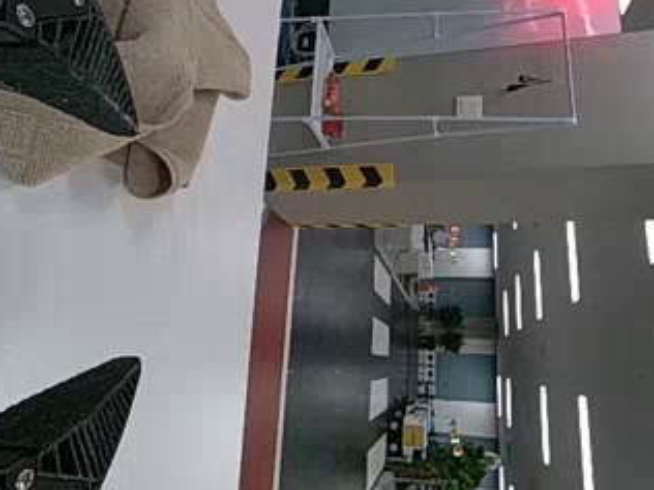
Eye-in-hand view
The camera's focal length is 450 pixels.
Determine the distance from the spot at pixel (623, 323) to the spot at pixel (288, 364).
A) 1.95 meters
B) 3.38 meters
B

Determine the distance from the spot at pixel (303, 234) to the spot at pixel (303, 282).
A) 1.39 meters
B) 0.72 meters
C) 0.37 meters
C

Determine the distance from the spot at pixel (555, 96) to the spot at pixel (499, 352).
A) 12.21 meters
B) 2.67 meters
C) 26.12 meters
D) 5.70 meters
A

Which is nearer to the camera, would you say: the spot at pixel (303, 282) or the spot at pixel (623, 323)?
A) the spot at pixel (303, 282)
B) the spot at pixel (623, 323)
A

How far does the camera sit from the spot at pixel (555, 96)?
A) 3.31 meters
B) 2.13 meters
B

